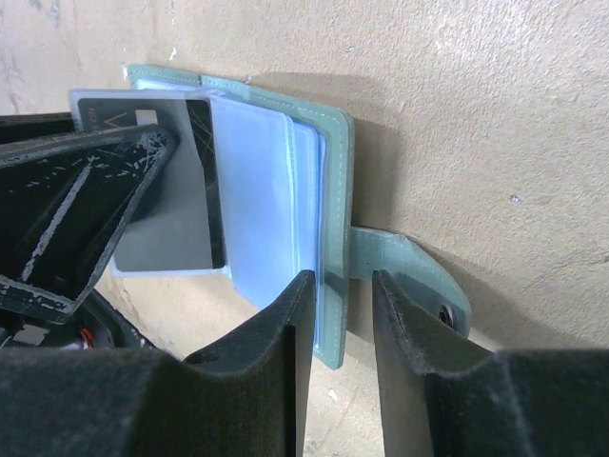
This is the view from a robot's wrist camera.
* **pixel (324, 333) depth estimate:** 17.0 cm.
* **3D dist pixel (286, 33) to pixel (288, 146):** 4.1 cm.
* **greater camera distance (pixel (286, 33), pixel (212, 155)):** Pixel (212, 155).
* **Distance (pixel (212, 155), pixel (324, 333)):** 9.2 cm.
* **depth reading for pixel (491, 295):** 12.7 cm.
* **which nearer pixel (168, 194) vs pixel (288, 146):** Pixel (288, 146).
